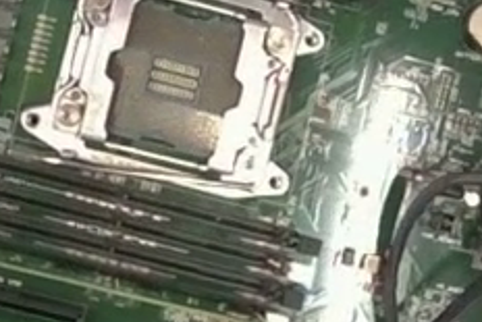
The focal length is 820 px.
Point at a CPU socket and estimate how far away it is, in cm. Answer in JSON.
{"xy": [175, 71], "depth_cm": 30.8}
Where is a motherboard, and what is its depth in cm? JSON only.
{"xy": [102, 82], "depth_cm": 30.3}
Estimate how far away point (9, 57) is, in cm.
30.8
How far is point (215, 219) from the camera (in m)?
0.309
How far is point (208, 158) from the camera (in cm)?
30.8
